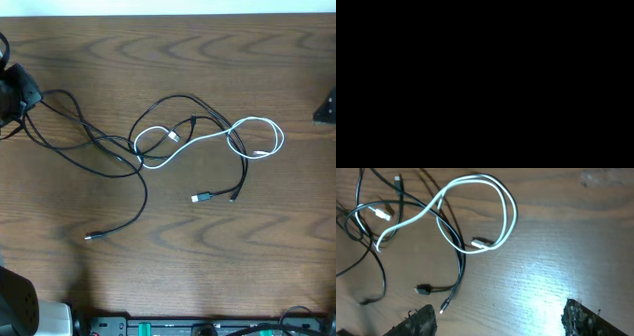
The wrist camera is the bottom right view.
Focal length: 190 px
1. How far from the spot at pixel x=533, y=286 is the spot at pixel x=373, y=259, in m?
~0.362 m
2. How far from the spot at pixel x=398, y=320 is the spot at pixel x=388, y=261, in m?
~0.149 m
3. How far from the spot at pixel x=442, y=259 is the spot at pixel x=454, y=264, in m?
~0.026 m
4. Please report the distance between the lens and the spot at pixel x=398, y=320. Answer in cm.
About 45.2 cm.
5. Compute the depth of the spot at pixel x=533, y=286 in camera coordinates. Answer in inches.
Estimated at 9.7 in.
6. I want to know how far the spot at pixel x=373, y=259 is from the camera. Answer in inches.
It's about 17.0 in away.
